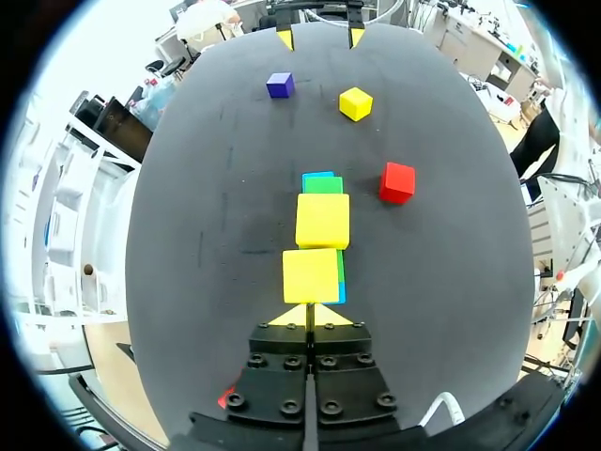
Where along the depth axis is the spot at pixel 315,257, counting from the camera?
Roughly 113 mm

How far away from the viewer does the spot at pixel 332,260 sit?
Roughly 111 mm

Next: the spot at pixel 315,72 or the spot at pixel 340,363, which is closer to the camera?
The spot at pixel 340,363

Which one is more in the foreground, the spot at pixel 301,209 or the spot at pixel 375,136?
The spot at pixel 301,209

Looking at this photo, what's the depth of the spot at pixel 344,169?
Roughly 216 mm

